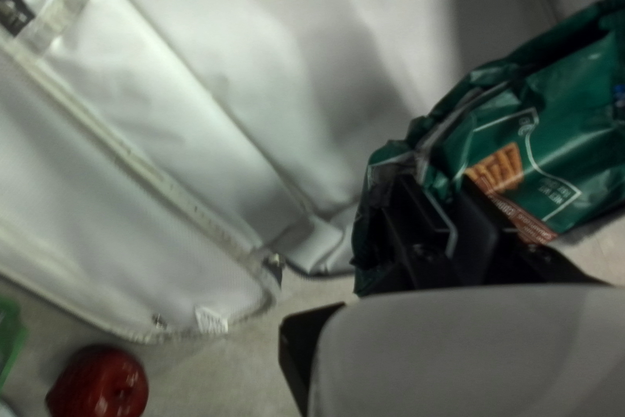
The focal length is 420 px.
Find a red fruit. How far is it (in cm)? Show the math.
Position in the image: (101, 387)
Opposite edges: (56, 381), (147, 381)
Size in the image = 147 - 56 = 91 px
True size: about 7.7 cm
Distance = focal length * true size / size in the image = 420 * 7.7 / 91 = 35.5 cm
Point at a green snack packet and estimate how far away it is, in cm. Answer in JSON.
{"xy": [523, 129], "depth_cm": 13.8}
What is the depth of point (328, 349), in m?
0.07
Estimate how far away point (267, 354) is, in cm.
40.8
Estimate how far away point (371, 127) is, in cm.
24.9
